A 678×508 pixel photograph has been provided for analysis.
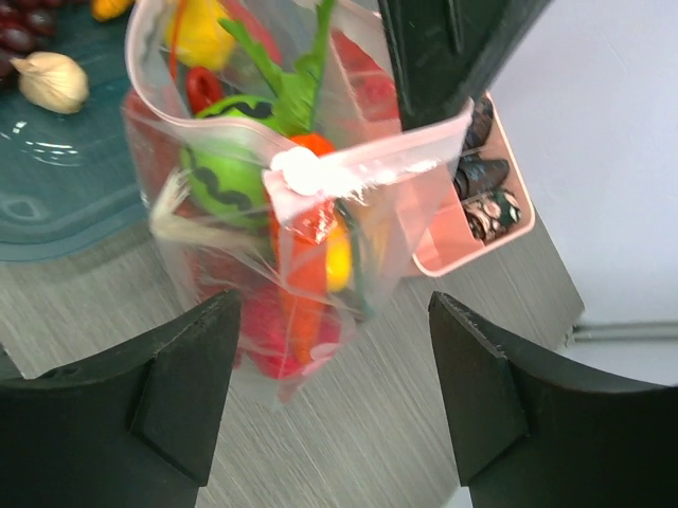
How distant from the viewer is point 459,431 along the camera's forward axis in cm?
11.4

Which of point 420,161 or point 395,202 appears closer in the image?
point 420,161

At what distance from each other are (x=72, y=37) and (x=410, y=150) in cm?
37.5

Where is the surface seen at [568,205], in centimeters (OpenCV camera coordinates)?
(37.0, -7.8, 66.9)

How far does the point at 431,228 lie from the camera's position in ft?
1.803

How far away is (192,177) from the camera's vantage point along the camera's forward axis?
7.90 inches

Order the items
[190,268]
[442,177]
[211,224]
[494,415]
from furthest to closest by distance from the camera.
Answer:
[190,268], [211,224], [442,177], [494,415]

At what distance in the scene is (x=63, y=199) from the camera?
0.347 meters

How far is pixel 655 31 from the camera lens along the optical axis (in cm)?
49.6

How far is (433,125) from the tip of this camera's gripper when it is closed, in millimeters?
75

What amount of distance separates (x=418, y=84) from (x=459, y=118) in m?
0.020

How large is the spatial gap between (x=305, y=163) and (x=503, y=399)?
0.305ft

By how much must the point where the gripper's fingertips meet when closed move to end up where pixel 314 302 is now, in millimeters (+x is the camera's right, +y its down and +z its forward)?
(-11, 7, 62)

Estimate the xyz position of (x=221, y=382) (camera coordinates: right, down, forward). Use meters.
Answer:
(-0.037, 0.040, 0.129)

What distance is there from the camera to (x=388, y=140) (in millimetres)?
147

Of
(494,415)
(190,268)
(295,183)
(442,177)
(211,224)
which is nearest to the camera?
(494,415)

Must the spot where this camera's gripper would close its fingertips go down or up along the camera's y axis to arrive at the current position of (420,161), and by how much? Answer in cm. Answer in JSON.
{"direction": "up", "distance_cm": 5.2}

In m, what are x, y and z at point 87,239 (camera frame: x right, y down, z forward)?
(-0.176, -0.010, 0.286)

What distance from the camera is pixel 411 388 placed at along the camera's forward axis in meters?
0.498

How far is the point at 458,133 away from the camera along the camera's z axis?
0.503 ft

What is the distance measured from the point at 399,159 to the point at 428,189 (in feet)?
0.104

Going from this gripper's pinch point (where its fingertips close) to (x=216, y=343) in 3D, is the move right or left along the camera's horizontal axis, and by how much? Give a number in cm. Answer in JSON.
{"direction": "left", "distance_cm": 3.4}

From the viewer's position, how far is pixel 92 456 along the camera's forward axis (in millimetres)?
65

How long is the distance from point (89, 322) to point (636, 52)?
68.2 cm

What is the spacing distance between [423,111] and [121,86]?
34.9 cm

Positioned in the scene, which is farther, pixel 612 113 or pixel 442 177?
pixel 612 113

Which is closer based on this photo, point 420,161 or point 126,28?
point 420,161
